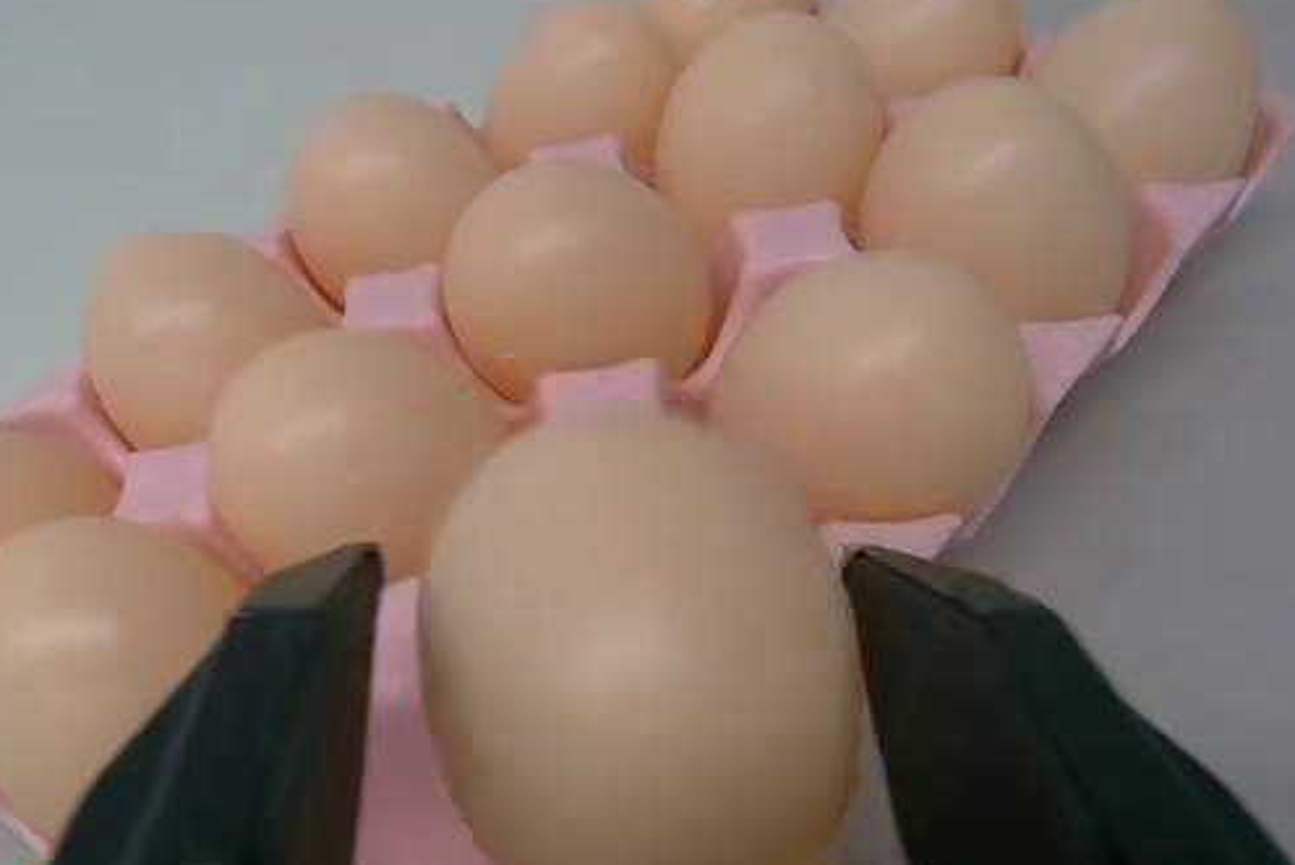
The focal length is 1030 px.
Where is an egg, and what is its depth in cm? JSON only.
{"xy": [640, 672], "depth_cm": 8.3}
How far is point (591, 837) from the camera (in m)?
0.085
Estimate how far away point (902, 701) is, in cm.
8.9
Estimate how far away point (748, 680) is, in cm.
8.4
